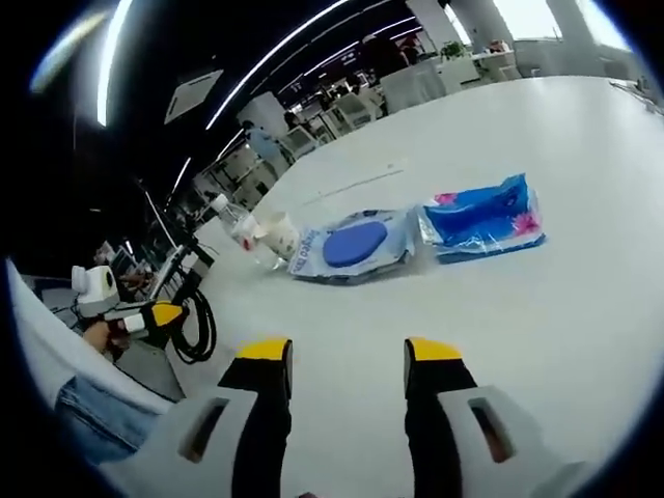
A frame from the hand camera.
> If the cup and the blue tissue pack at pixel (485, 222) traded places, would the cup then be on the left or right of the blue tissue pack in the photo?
Right.
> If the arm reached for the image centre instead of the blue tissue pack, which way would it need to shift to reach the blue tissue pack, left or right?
Right.
